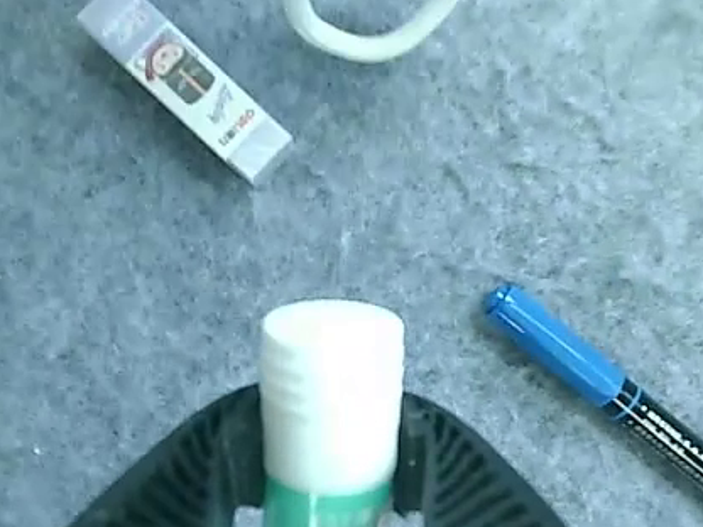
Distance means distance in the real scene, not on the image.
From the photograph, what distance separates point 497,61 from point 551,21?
0.062 feet

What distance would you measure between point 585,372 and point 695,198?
0.059 metres

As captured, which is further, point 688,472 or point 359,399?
point 688,472

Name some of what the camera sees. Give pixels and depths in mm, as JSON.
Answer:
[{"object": "blue pen", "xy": [670, 443], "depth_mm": 196}, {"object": "small boxed eraser", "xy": [183, 78], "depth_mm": 192}, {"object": "glue stick", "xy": [333, 369], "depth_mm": 108}]

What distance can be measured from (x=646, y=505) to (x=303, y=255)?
11.5 centimetres

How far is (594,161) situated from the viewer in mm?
207

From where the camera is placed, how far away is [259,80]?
8.16 inches

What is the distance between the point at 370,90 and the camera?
20.8 cm

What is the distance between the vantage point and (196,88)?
0.629 ft

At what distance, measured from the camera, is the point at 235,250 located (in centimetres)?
20.6

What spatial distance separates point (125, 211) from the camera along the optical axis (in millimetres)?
206

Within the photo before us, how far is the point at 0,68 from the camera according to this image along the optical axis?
0.677 feet

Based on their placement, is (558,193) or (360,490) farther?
(558,193)

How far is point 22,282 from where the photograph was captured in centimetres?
20.5

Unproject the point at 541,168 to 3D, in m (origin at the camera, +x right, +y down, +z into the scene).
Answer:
(0.052, -0.026, 0.207)

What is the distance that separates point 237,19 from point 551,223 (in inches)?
4.01

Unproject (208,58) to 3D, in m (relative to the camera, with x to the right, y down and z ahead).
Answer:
(-0.038, -0.055, 0.207)

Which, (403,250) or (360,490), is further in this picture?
(403,250)
